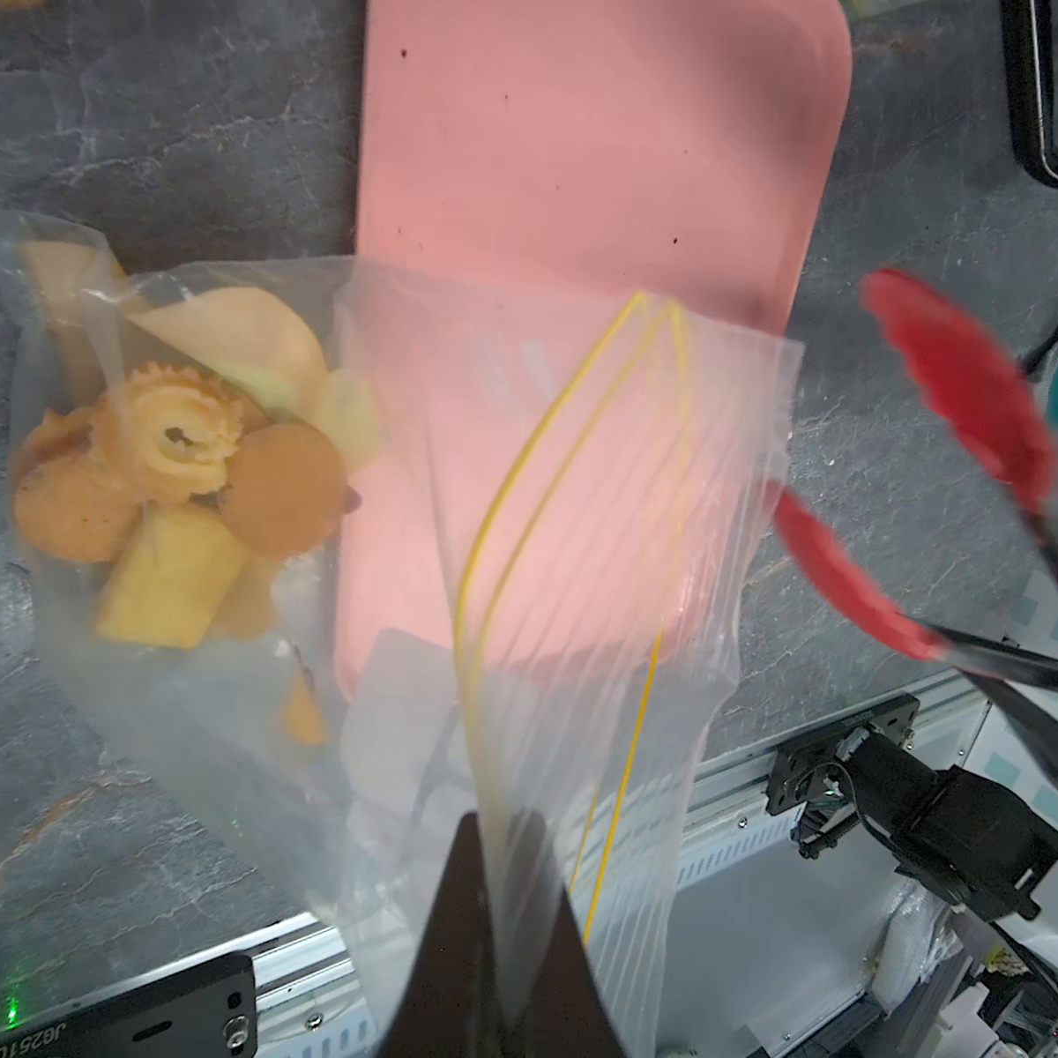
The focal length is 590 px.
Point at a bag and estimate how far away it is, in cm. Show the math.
Location: (388, 585)
Opposite edges: (308, 907), (388, 266)
Span in the image = sqrt((388 - 308)**2 + (907 - 266)**2) = 646 px
Physical span ~ 28.4 cm
Depth = focal length * physical span / span in the image = 590 * 28.4 / 646 = 25.9 cm
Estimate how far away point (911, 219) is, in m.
0.339
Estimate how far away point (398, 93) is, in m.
0.194
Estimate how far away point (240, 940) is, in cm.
31.1
